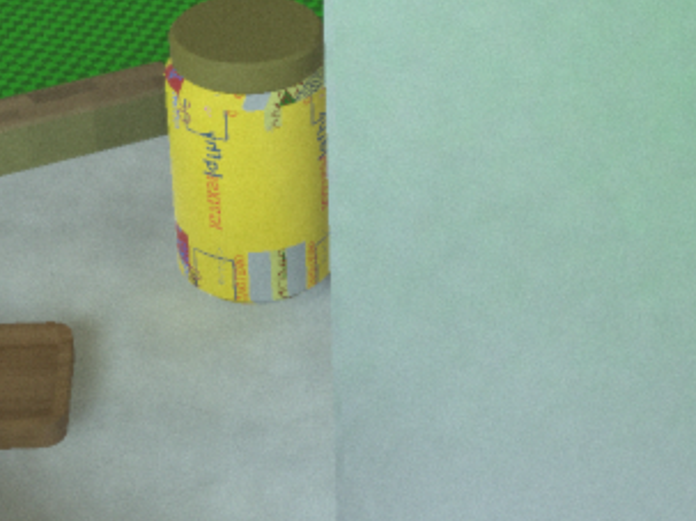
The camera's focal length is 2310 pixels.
<question>Depth estimate for the point at 557,223, please.</question>
<answer>Approximately 0.764 meters.</answer>
<question>How much distance separates the camera from the jar at 249,148?</question>
<answer>0.974 meters.</answer>
<question>Depth to the point at 235,478, please.</question>
<answer>Close to 0.927 meters.</answer>
<question>Checking: how far is the point at 455,44 from my camera right now?</question>
<answer>Its depth is about 0.729 meters.</answer>
<question>What distance is the point at 251,88 from the camera at?</question>
<answer>It's 0.961 meters away.</answer>
